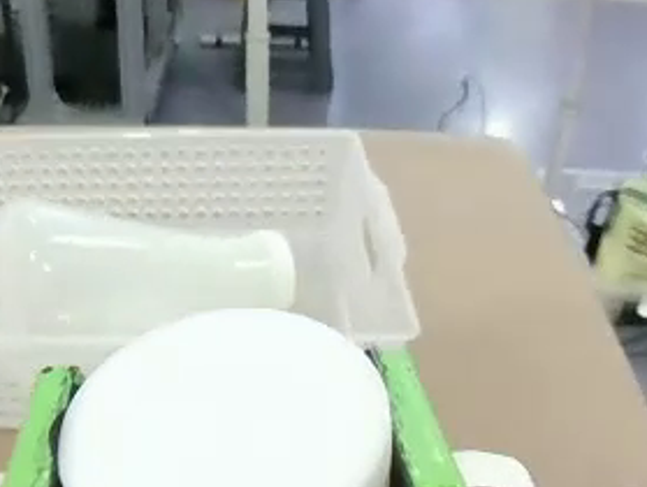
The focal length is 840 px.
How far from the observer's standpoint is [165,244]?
0.456m

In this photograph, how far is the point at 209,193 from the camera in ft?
1.881

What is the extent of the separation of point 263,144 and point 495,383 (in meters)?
0.218

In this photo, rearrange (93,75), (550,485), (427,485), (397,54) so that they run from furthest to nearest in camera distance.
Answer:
(397,54) → (93,75) → (550,485) → (427,485)

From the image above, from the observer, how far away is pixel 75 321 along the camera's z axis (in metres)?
0.439

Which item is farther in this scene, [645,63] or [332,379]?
[645,63]

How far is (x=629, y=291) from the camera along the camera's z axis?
182.2cm

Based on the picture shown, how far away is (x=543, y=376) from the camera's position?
490 mm

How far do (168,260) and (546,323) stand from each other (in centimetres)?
24.6

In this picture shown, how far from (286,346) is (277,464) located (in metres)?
0.026

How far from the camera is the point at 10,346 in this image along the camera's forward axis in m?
0.377

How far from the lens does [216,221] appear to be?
585 mm

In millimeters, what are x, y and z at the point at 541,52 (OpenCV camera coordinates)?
(942, -803, 3442)

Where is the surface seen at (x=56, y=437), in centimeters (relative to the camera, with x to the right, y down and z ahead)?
(-4.2, 3.1, 12.7)

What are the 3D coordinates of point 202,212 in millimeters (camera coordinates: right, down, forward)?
(-84, -22, 580)

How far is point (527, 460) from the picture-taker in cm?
43.5

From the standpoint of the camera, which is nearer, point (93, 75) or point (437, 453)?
point (437, 453)

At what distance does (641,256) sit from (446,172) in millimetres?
1255

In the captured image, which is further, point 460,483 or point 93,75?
point 93,75

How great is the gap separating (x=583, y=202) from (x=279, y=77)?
1283 mm

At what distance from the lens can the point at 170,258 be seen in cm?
45.4

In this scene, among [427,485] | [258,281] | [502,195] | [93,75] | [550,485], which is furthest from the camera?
[93,75]

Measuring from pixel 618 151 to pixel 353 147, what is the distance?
239.5 cm
